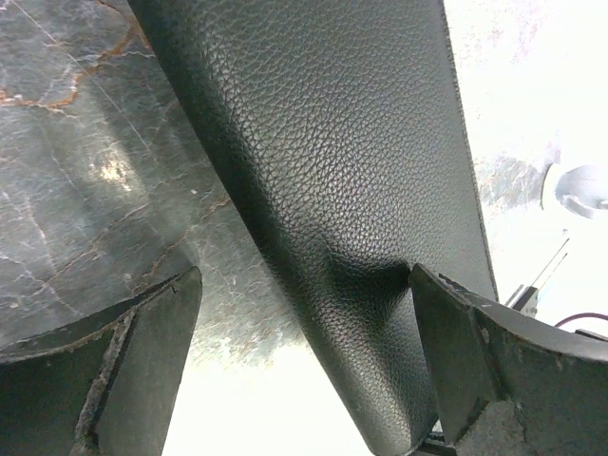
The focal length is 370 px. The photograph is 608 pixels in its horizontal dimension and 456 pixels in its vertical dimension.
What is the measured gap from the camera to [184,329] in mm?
129

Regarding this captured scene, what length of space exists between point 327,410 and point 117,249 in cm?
17.1

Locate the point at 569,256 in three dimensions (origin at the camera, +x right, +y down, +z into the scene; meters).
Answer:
(0.484, 0.051, 0.686)

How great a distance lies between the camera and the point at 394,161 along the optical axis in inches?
5.60

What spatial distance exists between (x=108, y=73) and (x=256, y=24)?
0.052 m

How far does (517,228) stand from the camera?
44.5 centimetres

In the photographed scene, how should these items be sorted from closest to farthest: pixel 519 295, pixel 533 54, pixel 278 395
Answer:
pixel 278 395 < pixel 533 54 < pixel 519 295

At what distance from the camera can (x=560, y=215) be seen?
589 millimetres

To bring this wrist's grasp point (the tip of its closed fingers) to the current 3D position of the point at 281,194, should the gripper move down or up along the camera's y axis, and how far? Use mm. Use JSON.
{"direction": "up", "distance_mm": 29}

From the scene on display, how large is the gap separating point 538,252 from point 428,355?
0.499 m

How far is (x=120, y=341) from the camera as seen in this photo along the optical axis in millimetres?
86

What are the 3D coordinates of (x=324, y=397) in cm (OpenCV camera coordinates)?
(0.9, 10.5, 23.1)

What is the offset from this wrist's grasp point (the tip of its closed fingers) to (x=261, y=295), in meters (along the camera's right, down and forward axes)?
(-0.021, 0.014, 0.031)

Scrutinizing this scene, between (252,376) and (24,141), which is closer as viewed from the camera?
(24,141)

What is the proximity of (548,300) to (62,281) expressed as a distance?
2.347 ft

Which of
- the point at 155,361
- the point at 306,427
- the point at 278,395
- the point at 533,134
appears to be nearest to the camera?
the point at 155,361

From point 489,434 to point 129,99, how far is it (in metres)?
0.142

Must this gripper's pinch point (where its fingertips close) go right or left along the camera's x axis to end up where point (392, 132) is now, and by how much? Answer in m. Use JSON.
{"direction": "right", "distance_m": 0.033}

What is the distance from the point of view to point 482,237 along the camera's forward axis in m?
0.189

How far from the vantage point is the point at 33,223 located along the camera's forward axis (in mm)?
111

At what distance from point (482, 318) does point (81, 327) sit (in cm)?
9.7

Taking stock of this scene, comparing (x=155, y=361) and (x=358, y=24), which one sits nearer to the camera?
(x=155, y=361)

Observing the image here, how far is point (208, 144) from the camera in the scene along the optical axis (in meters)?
0.107

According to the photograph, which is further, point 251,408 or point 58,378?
point 251,408

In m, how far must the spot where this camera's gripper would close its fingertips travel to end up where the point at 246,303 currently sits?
0.041

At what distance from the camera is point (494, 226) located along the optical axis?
388 millimetres

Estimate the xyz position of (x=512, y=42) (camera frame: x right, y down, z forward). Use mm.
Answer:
(187, -173, 340)
